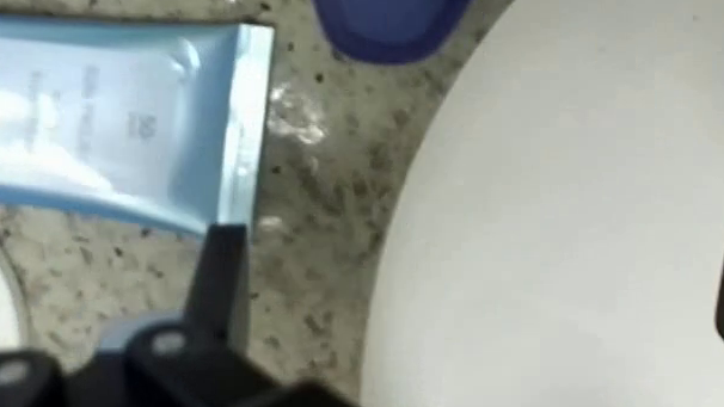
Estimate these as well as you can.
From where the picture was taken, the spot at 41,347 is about 22.7 cm away.
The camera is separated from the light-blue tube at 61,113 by 20.0 cm.
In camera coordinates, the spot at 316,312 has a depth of 22.7 cm.
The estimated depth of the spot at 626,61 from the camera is 22.5 cm.
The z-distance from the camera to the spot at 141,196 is 20.7 cm.
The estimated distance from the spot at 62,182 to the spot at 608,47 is 13.9 cm.
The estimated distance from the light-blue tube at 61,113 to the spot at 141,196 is 2.7 cm.
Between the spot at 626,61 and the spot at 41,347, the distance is 16.8 cm.
